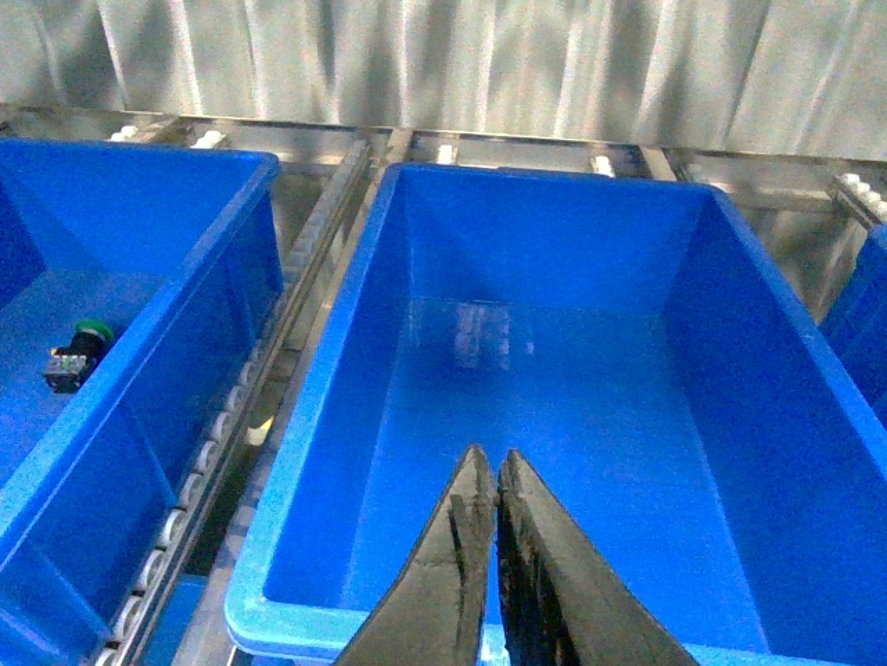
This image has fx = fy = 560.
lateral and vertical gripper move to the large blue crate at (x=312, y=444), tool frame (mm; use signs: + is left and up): [+84, -144]
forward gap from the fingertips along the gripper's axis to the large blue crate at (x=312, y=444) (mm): 172
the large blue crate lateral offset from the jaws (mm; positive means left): +84
